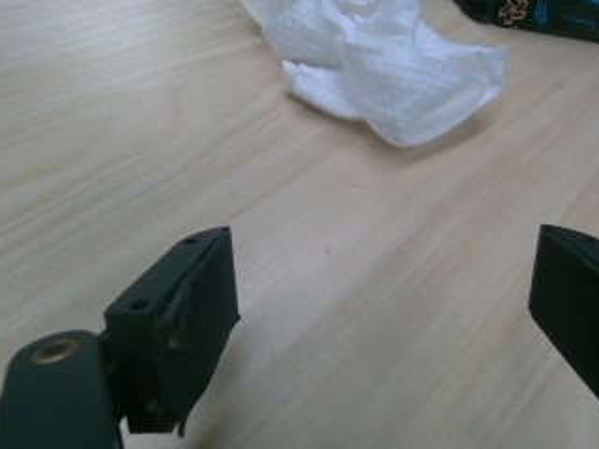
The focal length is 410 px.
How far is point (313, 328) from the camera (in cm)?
12.5
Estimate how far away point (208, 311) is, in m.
0.081
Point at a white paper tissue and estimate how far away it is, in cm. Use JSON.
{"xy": [373, 70], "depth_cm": 14.9}
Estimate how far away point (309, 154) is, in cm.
16.1
